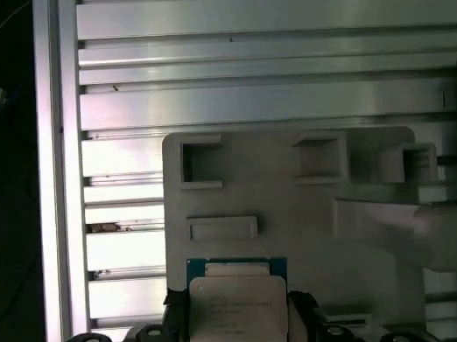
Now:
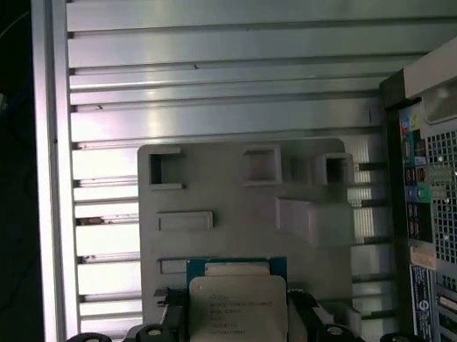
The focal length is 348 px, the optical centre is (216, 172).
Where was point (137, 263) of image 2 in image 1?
[161, 280]
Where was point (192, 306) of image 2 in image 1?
on the gripper
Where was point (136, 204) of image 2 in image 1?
[159, 207]
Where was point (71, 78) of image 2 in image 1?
[80, 52]
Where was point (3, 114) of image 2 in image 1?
[2, 109]
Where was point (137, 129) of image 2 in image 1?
[159, 115]
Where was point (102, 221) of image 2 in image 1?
[118, 228]
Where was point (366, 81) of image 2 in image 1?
[440, 57]
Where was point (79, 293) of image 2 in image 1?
[90, 316]
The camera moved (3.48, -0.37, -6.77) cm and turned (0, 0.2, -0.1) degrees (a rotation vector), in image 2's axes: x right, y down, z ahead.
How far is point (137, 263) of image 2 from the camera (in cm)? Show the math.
Match in image 1: (161, 280)
Lens distortion: small
With the camera's turn undone = (161, 280) rotated by (0, -0.2, 0.1) degrees = (160, 280)
Parallax in x = 160 - 137 = 23 px
Pixels from centre = 160 - 216 = -56 px
Depth = (focal length * move right - pixels from centre * move ahead) / parallax = (348 * 3.48 - (-56) * (-6.77)) / 23 = (1211.04 - 379.12) / 23 = 831.92 / 23 = 36.2 cm
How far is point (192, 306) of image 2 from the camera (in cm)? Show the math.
Match in image 1: it moves with the camera, so can't triangulate
Depth by eye ~ 15.1 cm
